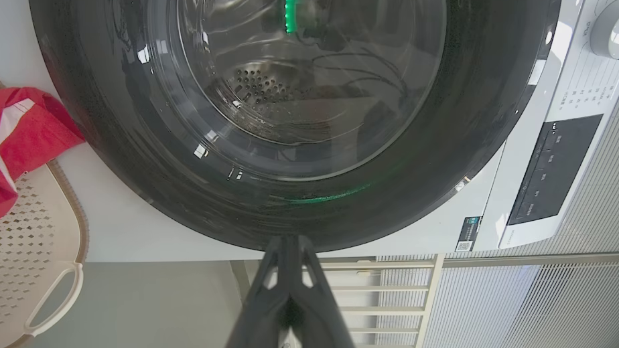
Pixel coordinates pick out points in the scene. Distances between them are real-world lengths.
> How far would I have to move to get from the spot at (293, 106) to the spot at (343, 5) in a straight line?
Straight line: 12.0 cm.
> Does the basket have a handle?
Yes, it does.
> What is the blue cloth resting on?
The cloth is red and white, not blue.
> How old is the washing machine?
The age of the washing machine cannot be determined from the photo.
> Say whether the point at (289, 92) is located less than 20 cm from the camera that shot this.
no
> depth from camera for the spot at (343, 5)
It's roughly 34.4 cm from the lens.
